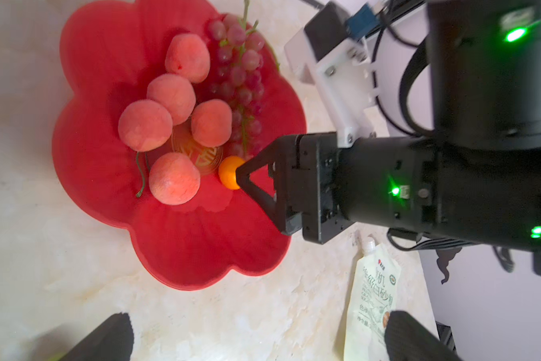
Q: Can you tell me the distance from the gripper's fingers to the red flower-shaped fruit bowl at <214, 235> in centimeters? No need to be exact. Write numbers in words.
A: sixteen centimetres
Q: Suppose you drive the end effector forward by 9 centimetres. Would you still come up short of the orange at <227, 170>?
A: yes
Q: Follow the gripper's pointing line: does it get within 2 centimetres of the orange at <227, 170>?
A: no
